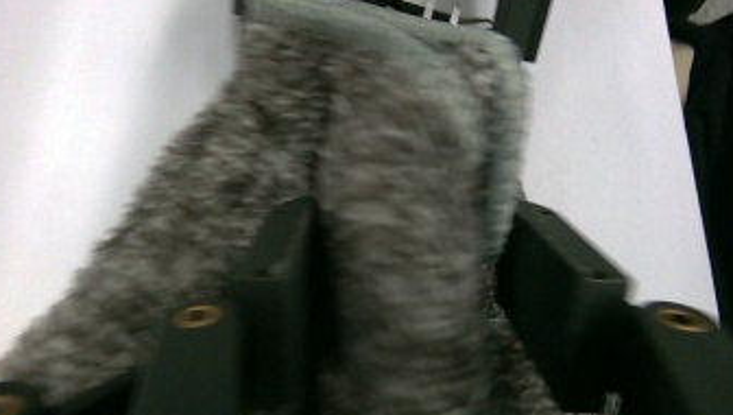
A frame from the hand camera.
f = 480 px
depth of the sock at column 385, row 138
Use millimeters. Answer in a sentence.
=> The distance between the lens and the sock at column 385, row 138 is 88 mm.
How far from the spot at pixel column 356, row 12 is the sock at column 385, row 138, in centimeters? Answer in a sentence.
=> A string stretched from the sock at column 385, row 138 to the spot at pixel column 356, row 12 would measure 3.0 cm.
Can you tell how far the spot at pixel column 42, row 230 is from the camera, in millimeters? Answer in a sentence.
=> Seen from the camera, the spot at pixel column 42, row 230 lies at a depth of 148 mm.
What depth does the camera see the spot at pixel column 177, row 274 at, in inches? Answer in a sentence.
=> The range from the camera to the spot at pixel column 177, row 274 is 4.1 in.
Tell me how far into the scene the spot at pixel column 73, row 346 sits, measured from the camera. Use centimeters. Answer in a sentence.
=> The distance between the lens and the spot at pixel column 73, row 346 is 9.6 cm.
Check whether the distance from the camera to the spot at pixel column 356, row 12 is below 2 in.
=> No
